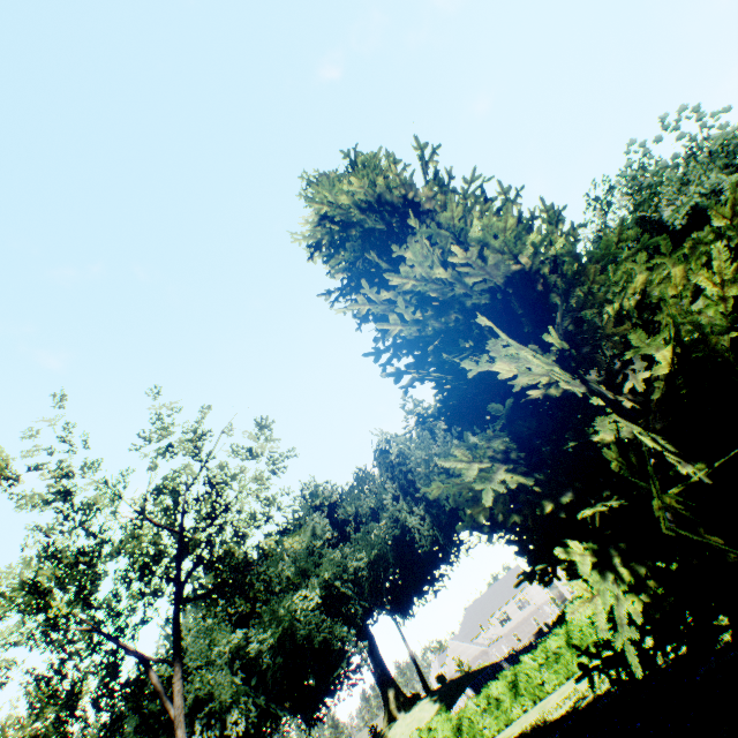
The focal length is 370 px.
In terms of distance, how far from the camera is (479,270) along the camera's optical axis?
26.8 ft

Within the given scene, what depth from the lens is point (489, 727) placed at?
21922 millimetres

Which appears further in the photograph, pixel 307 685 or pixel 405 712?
pixel 405 712

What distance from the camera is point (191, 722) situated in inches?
1211

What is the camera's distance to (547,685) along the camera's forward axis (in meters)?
20.4

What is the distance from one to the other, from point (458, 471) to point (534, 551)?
3.80 m

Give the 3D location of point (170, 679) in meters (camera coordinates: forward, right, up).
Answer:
(20.00, -10.78, -16.84)

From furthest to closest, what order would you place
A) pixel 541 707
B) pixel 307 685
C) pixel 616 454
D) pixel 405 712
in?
pixel 405 712, pixel 307 685, pixel 541 707, pixel 616 454

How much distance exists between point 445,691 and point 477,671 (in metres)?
4.92

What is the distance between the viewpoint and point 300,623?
3391 centimetres

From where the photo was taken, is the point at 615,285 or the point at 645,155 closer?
the point at 615,285

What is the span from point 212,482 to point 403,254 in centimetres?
1961

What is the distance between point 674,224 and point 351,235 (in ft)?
83.0

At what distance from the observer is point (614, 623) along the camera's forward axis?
6.70m

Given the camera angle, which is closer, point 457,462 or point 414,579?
point 457,462

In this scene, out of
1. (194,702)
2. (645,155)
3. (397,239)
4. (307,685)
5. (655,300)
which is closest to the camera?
(655,300)

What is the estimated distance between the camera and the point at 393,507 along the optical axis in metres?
35.0

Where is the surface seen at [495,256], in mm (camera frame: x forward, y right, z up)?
(7887, 2699, 2403)

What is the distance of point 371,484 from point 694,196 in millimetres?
48421

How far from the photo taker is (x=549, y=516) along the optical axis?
7031mm

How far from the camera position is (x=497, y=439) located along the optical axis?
6.77 metres

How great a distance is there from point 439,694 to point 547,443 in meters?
50.6

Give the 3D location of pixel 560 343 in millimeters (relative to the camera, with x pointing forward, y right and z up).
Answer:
(6746, 3510, 474)
